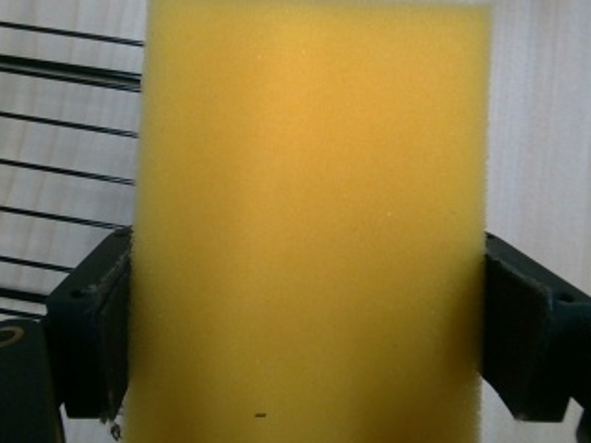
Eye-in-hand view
Input: In this image, is the point at (239, 203) over 10 centimeters away from the camera?
Output: No
Input: The point at (231, 410): more than 3.2 centimeters from the lens or not?
Output: Yes
Input: Is the point at (56, 93) less than 13 centimeters away from where the picture was taken?
Output: No
Input: Which is the closer of the two, the point at (76, 248) or the point at (237, 335)?
Output: The point at (237, 335)
